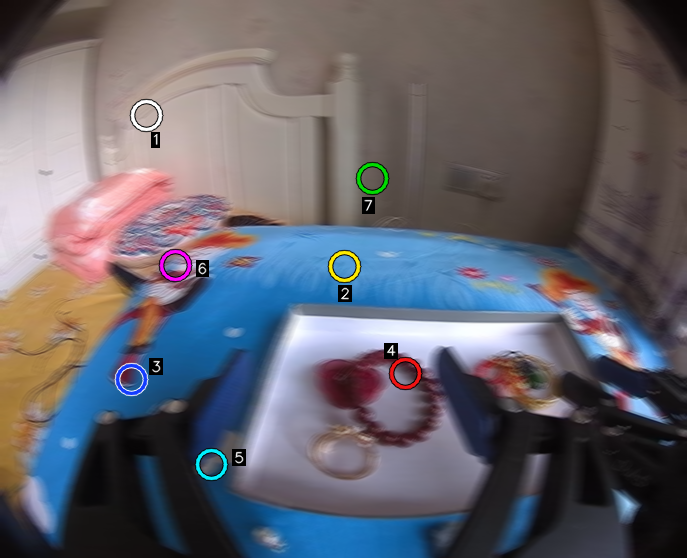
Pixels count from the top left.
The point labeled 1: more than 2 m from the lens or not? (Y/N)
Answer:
N
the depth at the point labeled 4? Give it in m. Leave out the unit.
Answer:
0.206
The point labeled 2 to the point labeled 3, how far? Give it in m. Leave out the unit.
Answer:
0.293
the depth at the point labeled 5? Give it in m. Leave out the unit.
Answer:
0.136
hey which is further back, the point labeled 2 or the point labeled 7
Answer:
point labeled 7
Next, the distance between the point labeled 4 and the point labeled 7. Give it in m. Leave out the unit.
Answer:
0.677
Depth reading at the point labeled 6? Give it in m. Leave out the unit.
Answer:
0.347
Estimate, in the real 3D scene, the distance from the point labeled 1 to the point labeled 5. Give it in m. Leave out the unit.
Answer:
1.370
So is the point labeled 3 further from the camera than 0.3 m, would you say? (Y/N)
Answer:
N
